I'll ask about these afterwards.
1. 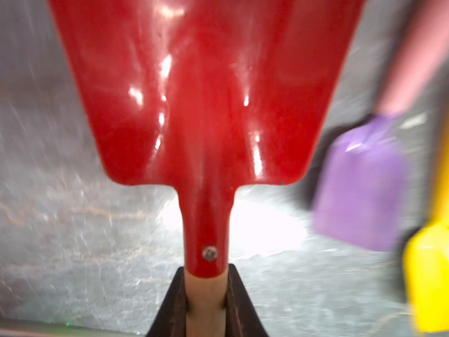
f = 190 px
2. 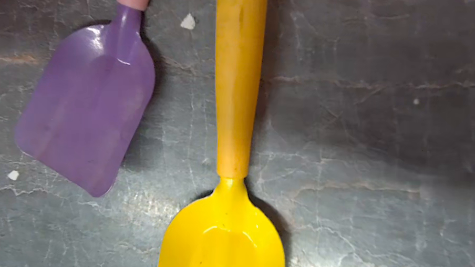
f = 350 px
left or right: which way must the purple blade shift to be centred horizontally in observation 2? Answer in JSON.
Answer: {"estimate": "right"}
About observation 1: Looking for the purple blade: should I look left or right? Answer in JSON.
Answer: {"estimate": "right"}
